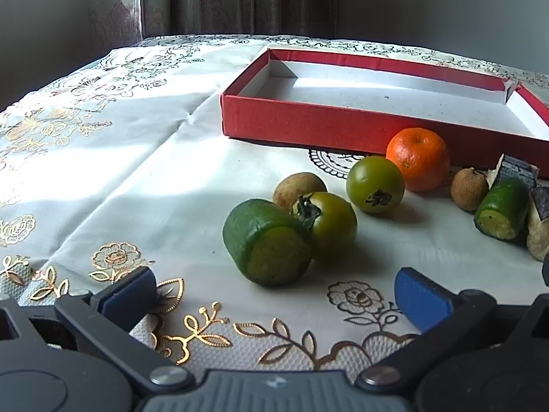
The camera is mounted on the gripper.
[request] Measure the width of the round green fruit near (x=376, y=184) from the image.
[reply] Approximately 3.4 centimeters.
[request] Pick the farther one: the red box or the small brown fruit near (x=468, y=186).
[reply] The red box is farther.
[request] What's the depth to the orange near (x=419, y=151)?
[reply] It's 21.7 centimeters away.
